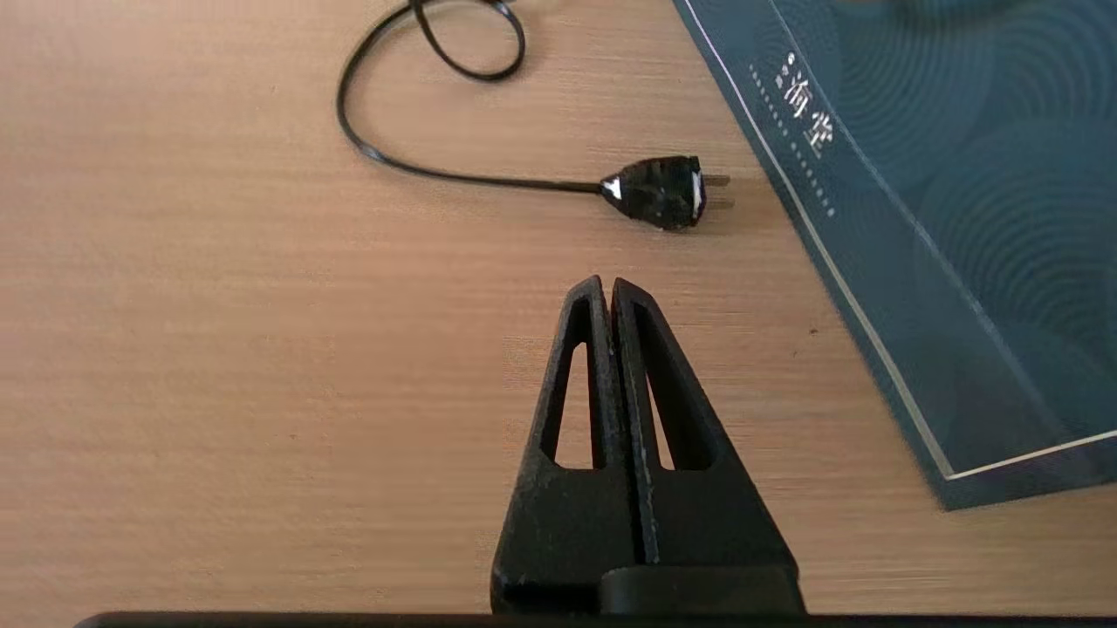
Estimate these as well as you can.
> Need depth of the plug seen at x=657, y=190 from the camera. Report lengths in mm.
approx. 231 millimeters
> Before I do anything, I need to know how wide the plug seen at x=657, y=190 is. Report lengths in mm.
approx. 36 millimeters
